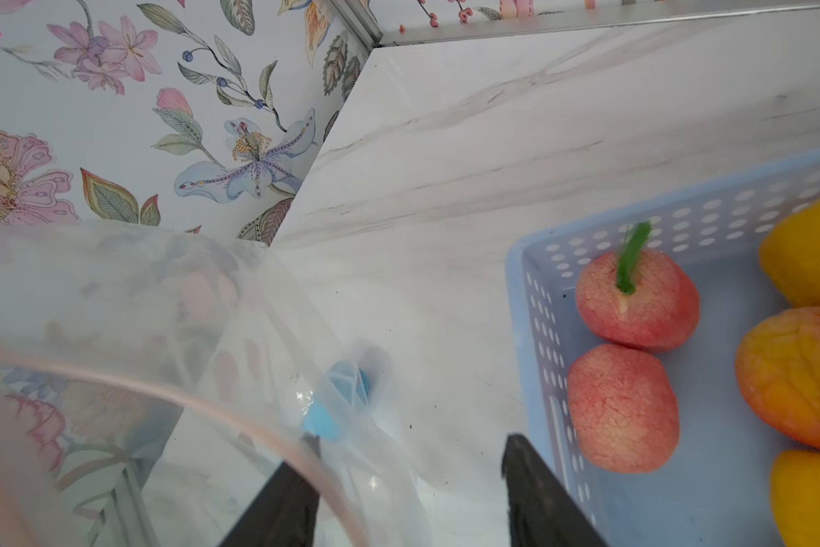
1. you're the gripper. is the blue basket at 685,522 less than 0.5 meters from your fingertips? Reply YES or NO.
YES
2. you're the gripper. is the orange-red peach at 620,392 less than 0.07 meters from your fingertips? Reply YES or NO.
NO
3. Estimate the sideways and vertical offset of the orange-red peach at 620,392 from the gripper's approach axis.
0.115 meters right and 0.068 meters down
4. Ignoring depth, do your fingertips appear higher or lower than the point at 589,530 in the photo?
higher
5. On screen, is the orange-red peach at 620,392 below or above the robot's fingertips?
above
